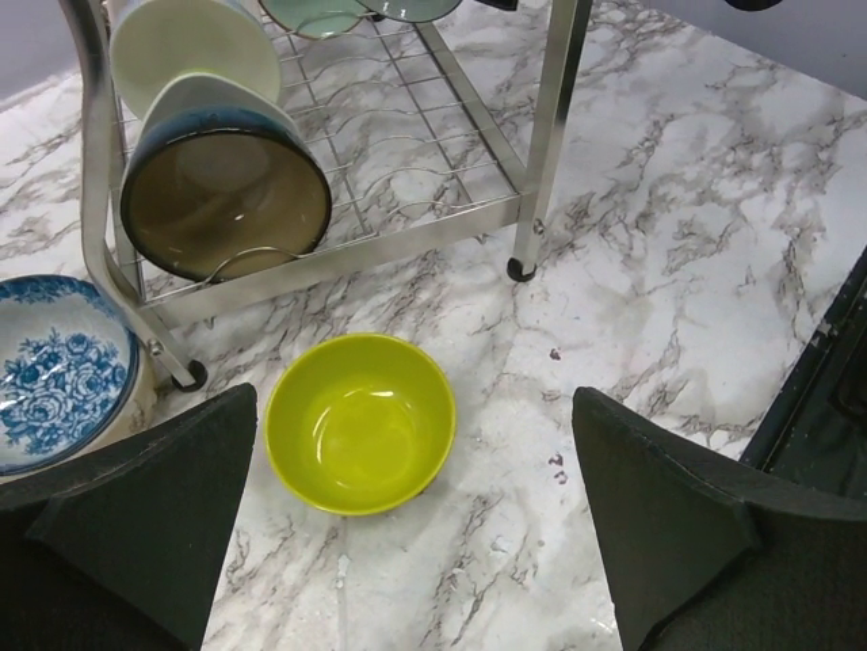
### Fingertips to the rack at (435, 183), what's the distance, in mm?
About 361 mm

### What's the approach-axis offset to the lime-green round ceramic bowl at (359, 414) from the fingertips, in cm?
About 10.7 cm

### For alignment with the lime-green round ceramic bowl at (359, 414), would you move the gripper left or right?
Left

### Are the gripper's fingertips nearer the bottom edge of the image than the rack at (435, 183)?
Yes

